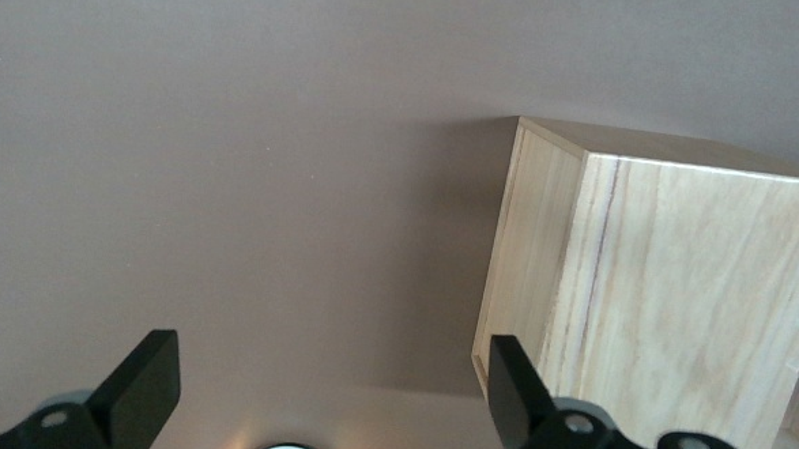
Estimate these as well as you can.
Is the wooden box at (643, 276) on the left or right of the gripper as seen in the photo?
right
How much more must the gripper move forward for its fingers to be level with the wooden box (mm)? No need to be exact. Digits only.
318
